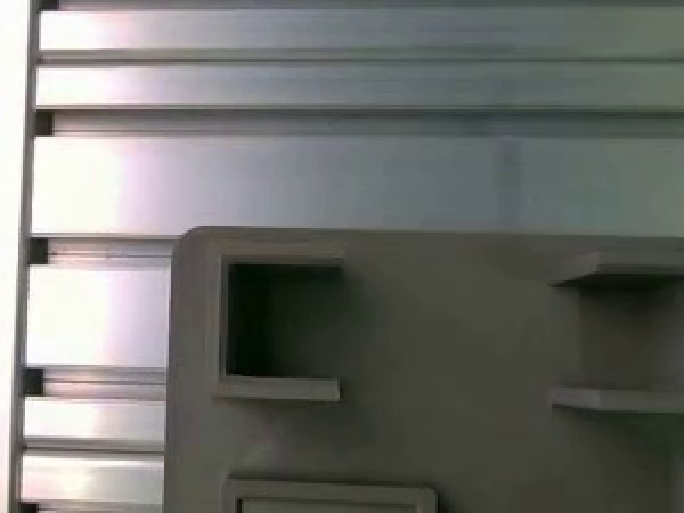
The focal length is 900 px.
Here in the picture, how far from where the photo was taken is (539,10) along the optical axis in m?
0.28

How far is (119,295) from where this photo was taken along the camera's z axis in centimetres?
26.2

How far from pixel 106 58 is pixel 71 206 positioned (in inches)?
1.85

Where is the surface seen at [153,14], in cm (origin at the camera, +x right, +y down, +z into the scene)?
(-5.7, -7.4, 27.1)

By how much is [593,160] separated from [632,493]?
94 millimetres

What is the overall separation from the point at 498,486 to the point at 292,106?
0.12 meters

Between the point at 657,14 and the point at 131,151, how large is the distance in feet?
0.52

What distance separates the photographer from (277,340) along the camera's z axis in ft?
0.85

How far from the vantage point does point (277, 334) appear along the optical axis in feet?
0.85

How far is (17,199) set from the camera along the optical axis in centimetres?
26.1

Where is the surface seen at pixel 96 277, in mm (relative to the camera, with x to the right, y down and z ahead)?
(-73, 6, 262)

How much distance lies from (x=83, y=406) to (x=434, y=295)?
4.22 inches

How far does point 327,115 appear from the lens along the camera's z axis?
0.27m

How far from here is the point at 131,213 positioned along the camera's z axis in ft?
0.87

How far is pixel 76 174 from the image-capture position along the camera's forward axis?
0.26m

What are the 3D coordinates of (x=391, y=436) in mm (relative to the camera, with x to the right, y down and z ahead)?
(13, 50, 257)

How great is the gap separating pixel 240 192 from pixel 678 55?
0.435 feet

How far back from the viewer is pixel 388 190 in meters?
0.27
